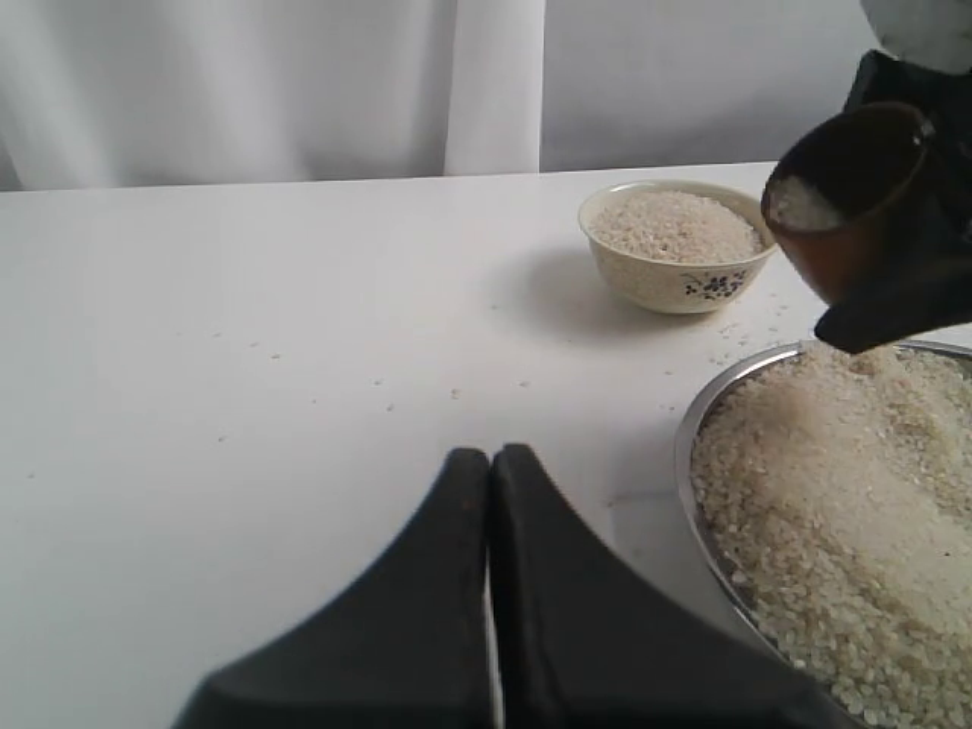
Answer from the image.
Q1. if the hand moves 90 cm straight ahead, does it still fall short of the rice at pixel (673, 227)
A1. No

Q2. The rice at pixel (673, 227) is on the left or the right of the end effector?
A2. Right

